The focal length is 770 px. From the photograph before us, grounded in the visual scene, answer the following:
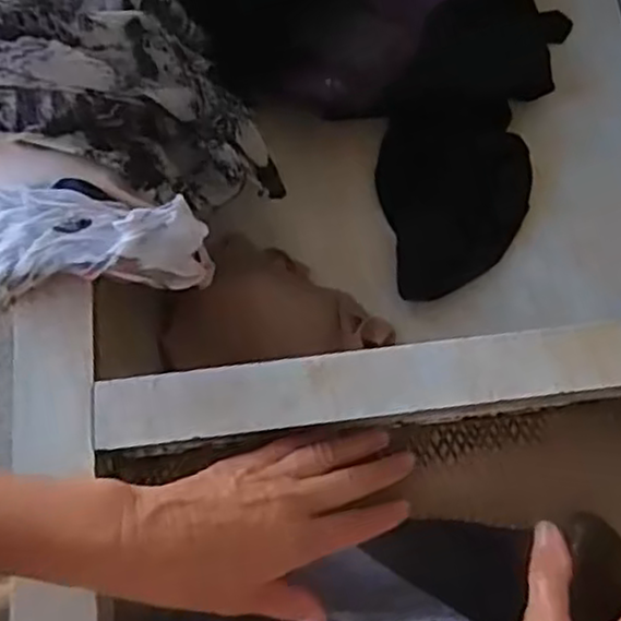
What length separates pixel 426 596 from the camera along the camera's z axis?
1.490 feet

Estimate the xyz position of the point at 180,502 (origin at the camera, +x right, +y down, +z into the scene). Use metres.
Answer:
(-0.062, 0.093, 0.400)

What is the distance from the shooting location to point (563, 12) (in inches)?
27.52

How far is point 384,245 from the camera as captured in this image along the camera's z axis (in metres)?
0.660

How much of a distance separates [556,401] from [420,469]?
10.0 centimetres

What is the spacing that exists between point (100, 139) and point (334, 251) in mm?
258

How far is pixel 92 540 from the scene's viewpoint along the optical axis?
369 millimetres

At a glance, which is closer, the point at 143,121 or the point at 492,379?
the point at 492,379

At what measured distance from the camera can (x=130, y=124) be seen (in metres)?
0.478

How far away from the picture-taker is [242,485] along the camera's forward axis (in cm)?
42.0

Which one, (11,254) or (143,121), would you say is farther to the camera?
(143,121)

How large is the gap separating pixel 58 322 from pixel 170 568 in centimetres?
16.1

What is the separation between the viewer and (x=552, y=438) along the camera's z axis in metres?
0.488

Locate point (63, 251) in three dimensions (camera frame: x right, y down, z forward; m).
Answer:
(-0.132, -0.034, 0.431)

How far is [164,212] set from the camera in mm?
436

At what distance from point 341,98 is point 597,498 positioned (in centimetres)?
37.4

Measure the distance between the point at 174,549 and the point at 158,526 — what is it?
0.042ft

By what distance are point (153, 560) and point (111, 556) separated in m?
0.019

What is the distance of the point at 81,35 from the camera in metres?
0.446

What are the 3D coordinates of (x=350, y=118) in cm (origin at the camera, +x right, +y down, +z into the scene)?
(3.8, -17.6, 68.9)
